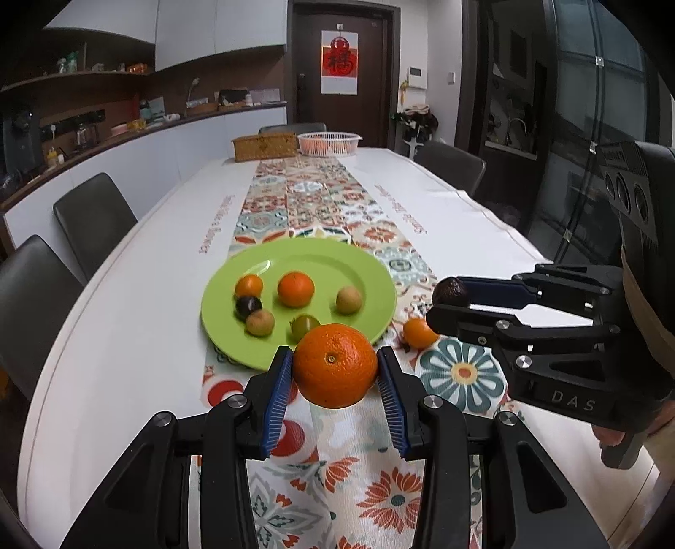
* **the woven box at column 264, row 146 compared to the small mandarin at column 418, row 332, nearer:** the small mandarin
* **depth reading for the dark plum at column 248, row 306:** 25 cm
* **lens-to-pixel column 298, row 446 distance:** 17 cm
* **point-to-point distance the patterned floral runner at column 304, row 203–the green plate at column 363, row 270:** 28 cm
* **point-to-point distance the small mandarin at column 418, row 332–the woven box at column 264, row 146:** 95 cm
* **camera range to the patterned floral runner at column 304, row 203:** 53 cm
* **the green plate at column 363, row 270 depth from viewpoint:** 32 cm
